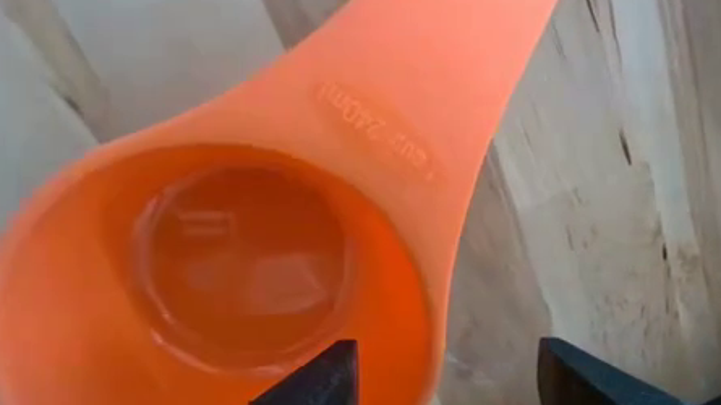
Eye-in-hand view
Q1. How far ahead of your fingertips is the orange cup @ 216,285, counting only the way the gripper faces?
A: 11 centimetres
B: 3 centimetres
C: 6 centimetres
A1. B

Q2. Operator check: the orange cup @ 216,285 left or right of TCP?
A: left
B: right
A2. A

